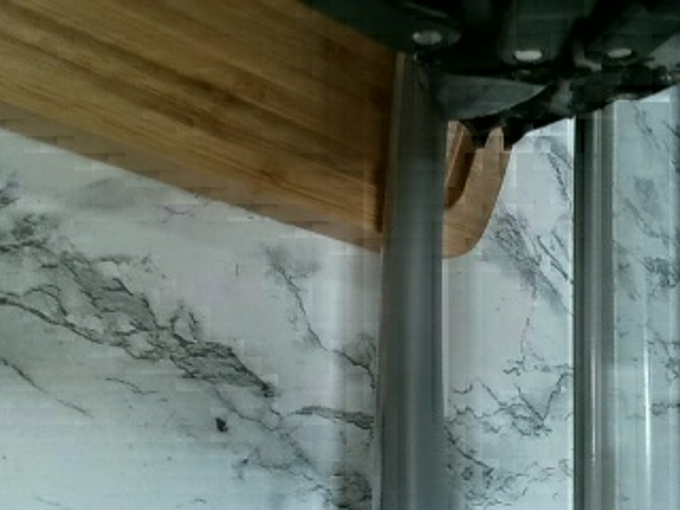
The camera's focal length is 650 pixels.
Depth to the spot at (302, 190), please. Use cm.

The camera is 19 centimetres from the spot at (302, 190).

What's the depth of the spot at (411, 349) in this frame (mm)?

Approximately 177 millimetres.

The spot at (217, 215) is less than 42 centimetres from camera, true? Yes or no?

Yes.

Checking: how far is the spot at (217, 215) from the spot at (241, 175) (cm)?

Just about 2 centimetres.

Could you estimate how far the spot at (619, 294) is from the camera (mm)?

Depth: 274 millimetres.

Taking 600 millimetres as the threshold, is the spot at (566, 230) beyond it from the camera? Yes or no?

No.

